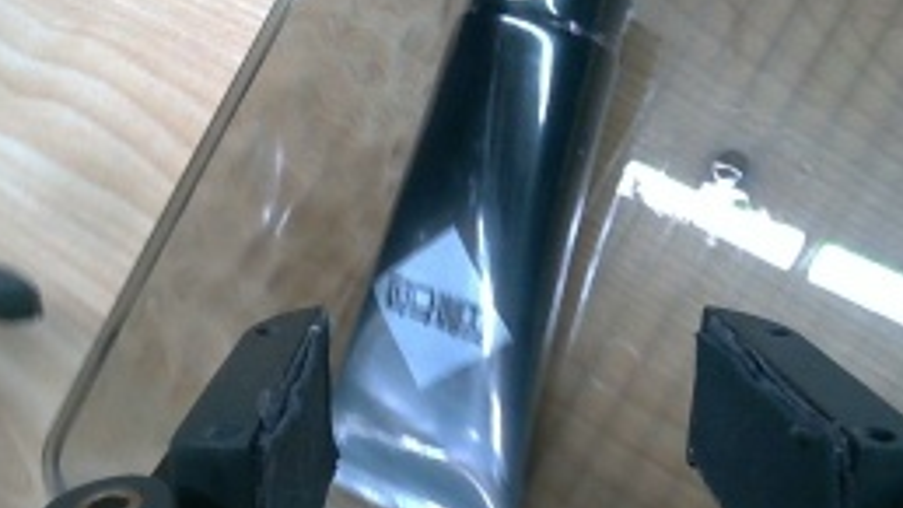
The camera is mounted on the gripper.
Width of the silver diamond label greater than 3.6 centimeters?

No

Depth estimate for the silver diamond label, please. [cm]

About 17.6 centimeters

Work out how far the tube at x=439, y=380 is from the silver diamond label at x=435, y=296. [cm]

About 1.9 centimeters

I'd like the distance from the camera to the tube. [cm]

About 17.7 centimeters

